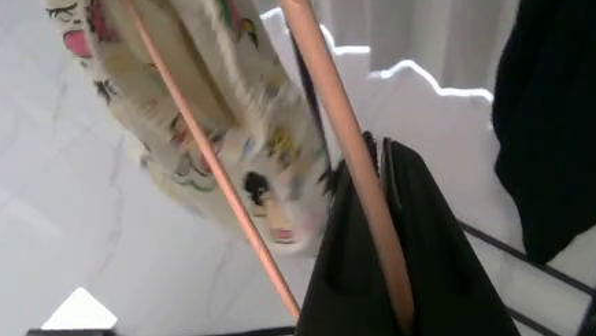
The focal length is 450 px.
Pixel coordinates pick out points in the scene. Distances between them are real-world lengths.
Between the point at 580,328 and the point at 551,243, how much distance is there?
46.2cm

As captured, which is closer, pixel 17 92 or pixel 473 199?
pixel 473 199

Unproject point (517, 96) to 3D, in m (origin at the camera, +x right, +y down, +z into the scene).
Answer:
(0.357, -0.116, 0.685)

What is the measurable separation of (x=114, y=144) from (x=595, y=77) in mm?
1366

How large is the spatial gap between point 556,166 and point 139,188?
1144 mm

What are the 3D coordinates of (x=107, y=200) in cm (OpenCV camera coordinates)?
(-55.0, 9.5, 135.0)

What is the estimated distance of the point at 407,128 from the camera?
1306 millimetres

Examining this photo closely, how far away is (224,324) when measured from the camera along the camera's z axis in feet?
3.60

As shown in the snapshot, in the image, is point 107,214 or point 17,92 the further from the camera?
point 17,92

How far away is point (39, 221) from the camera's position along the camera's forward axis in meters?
1.35

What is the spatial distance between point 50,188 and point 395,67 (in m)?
1.13

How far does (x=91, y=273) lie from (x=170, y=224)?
0.23m

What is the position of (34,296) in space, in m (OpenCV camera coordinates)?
(-0.682, 0.336, 1.220)

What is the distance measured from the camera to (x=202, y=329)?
3.607 ft

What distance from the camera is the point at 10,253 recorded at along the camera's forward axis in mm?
1304

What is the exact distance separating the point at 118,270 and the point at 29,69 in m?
0.93

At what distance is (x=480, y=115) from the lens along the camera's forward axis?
1.28m

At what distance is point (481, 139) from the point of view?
1.24 m

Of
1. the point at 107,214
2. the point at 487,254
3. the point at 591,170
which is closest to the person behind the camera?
the point at 591,170

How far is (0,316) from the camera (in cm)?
120.8

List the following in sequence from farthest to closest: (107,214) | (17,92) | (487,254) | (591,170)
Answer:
(17,92) → (107,214) → (487,254) → (591,170)

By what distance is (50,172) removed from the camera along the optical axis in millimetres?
1435

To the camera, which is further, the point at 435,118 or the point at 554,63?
the point at 435,118
